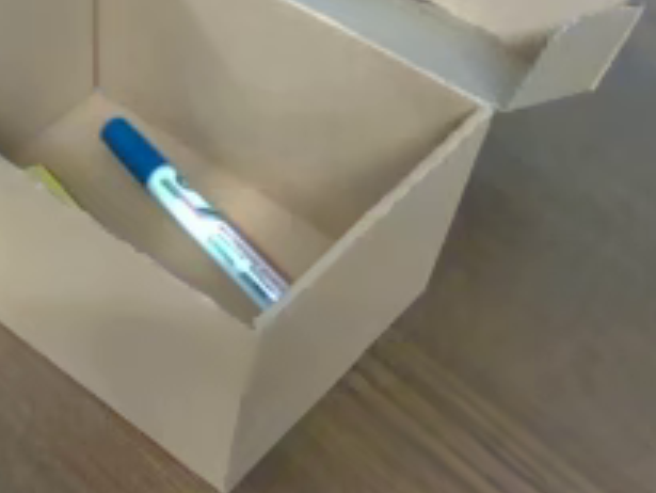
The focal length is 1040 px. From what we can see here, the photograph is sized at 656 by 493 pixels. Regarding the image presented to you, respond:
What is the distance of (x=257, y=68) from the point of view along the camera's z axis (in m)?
0.43

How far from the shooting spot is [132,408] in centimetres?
37.9

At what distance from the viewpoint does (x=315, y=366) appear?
0.38 meters

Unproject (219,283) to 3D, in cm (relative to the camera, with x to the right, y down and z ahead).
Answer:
(-4.7, 1.6, 43.8)

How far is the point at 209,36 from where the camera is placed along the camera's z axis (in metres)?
0.44

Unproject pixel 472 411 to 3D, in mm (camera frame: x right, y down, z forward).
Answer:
(54, 65, 419)

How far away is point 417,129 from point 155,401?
14.0 centimetres

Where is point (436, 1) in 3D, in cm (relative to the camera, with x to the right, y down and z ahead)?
(4.7, -11.3, 51.6)

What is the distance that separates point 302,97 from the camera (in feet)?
1.41

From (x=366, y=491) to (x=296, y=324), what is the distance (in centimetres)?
9.3

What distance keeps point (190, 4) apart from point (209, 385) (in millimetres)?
178

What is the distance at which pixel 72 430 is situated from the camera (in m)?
0.38

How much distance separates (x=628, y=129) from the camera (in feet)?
1.79

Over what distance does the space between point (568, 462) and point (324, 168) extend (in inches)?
5.92

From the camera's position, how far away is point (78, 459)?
0.38 metres

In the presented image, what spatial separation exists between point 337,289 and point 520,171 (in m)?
0.20

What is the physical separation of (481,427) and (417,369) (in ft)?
0.11

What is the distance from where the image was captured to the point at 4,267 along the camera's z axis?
0.38 m
